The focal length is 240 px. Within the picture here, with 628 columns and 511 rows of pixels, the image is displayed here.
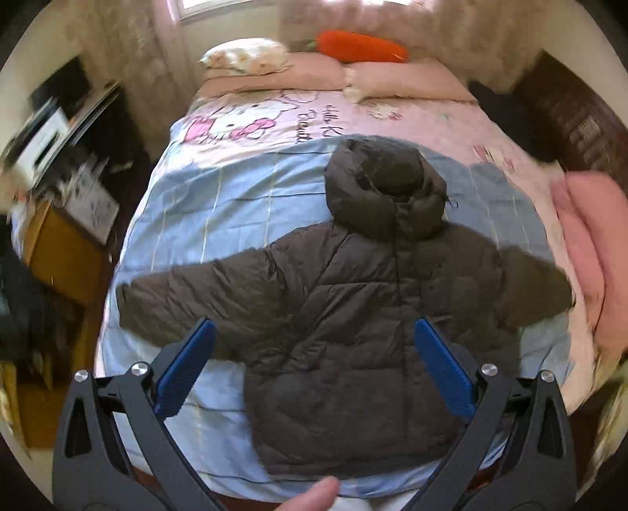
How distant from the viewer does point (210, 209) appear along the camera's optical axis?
1.813ft

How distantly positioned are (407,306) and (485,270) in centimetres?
21.0

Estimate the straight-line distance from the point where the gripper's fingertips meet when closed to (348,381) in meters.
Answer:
0.307

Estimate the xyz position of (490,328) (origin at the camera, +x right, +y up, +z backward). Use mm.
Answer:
(376, -162, -389)

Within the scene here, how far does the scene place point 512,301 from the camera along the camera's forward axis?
0.393 m

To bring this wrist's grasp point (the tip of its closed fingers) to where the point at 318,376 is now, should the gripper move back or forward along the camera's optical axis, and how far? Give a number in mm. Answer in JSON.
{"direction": "forward", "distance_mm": 239}

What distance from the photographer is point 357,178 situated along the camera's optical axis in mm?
484

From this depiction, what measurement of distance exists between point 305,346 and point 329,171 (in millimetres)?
364

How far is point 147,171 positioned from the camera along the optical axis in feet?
4.297

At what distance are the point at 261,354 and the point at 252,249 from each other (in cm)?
19.7

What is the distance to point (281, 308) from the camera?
1.358 feet

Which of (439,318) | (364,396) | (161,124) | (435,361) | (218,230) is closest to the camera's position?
(435,361)

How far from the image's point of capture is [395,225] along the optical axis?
469mm

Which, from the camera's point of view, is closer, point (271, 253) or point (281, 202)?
point (271, 253)

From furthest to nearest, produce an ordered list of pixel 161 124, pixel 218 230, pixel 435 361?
1. pixel 161 124
2. pixel 218 230
3. pixel 435 361

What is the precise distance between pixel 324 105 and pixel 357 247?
2.051 ft

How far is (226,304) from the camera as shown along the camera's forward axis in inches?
16.18

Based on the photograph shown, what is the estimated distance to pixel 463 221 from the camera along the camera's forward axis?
0.529m

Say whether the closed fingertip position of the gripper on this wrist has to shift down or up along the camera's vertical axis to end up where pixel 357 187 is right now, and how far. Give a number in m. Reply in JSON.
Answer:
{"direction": "up", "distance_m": 0.166}

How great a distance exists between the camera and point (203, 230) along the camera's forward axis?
1.732 feet

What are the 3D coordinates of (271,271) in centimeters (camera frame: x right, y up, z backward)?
(-7.6, -3.7, -43.0)

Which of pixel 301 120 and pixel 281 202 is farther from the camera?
pixel 301 120

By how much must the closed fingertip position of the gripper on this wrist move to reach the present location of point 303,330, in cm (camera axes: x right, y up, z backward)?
(-1.7, -10.4, -27.9)

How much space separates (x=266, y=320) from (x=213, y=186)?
386 millimetres

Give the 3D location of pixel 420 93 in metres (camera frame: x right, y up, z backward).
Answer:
(0.462, 0.677, -0.792)

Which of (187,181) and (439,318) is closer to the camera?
(439,318)

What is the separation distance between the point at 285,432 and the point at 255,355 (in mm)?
149
